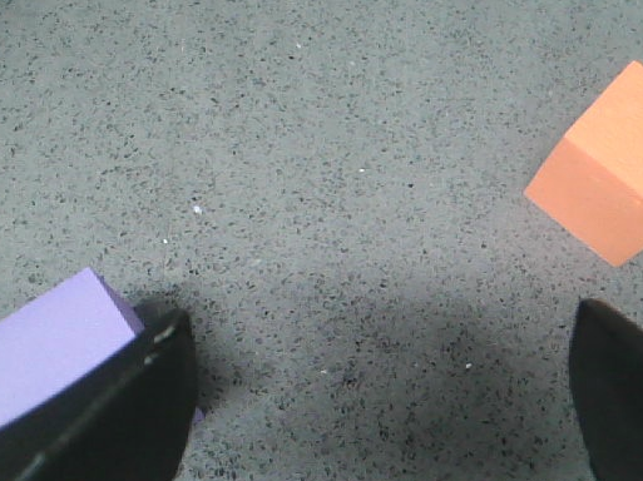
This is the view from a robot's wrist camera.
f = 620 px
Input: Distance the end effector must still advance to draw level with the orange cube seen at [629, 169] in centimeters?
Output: Roughly 15.6cm.
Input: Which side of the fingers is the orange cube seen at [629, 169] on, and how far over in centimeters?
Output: Right 10.3cm.
